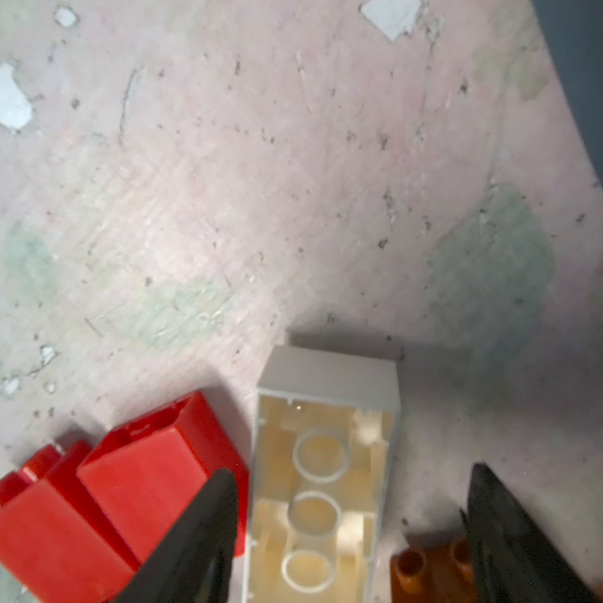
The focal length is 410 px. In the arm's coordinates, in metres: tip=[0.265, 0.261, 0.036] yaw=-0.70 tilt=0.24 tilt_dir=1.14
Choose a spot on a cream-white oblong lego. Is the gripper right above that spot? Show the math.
Cream-white oblong lego: pixel (323, 479)
Spot straight below the gripper: (341, 483)
Offset right in the picture ≈ -0.004 m
Offset up in the picture ≈ 0.000 m
Picture right, in the arm's axes = (cos(yaw), sin(yaw)) = (cos(-0.70), sin(-0.70)) = (0.765, -0.644)
Picture up, in the arm's axes = (-sin(yaw), cos(yaw)) = (0.644, 0.765)
Move = offset right × picture right + offset up × picture up = -0.004 × (0.765, -0.644) + 0.000 × (0.644, 0.765) = (-0.003, 0.003) m
Goal = tip + move = (0.265, 0.261) + (-0.003, 0.003) = (0.262, 0.264) m
Distance to move = √((-0.003)² + 0.003²) = 0.004 m
Lined up (within 0.02 m)? 0.004 < 0.02, so yes
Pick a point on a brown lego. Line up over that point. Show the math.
Brown lego: pixel (430, 571)
Spot straight below the gripper: (341, 483)
Offset right in the picture ≈ 0.024 m
Offset up in the picture ≈ -0.040 m
Picture right, in the arm's axes = (cos(yaw), sin(yaw)) = (cos(-0.70), sin(-0.70)) = (0.765, -0.644)
Picture up, in the arm's axes = (-sin(yaw), cos(yaw)) = (0.644, 0.765)
Move = offset right × picture right + offset up × picture up = 0.024 × (0.765, -0.644) + (-0.040) × (0.644, 0.765) = (-0.007, -0.046) m
Goal = tip + move = (0.265, 0.261) + (-0.007, -0.046) = (0.258, 0.215) m
Distance to move = √((-0.007)² + (-0.046)²) = 0.047 m
Already lined up (within 0.02 m)? 0.047 ≥ 0.02, so no
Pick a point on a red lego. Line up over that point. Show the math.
Red lego: pixel (141, 473)
Spot straight below the gripper: (341, 483)
Offset right in the picture ≈ -0.052 m
Offset up in the picture ≈ -0.006 m, after correcting for the viewing angle (in raw pixels, the point is above the landing spot)
Picture right, in the arm's axes = (cos(yaw), sin(yaw)) = (cos(-0.70), sin(-0.70)) = (0.765, -0.644)
Picture up, in the arm's axes = (-sin(yaw), cos(yaw)) = (0.644, 0.765)
Move = offset right × picture right + offset up × picture up = -0.052 × (0.765, -0.644) + (-0.006) × (0.644, 0.765) = (-0.044, 0.029) m
Goal = tip + move = (0.265, 0.261) + (-0.044, 0.029) = (0.221, 0.290) m
Distance to move = √((-0.044)² + 0.029²) = 0.053 m
Already lined up (within 0.02 m)? 0.053 ≥ 0.02, so no
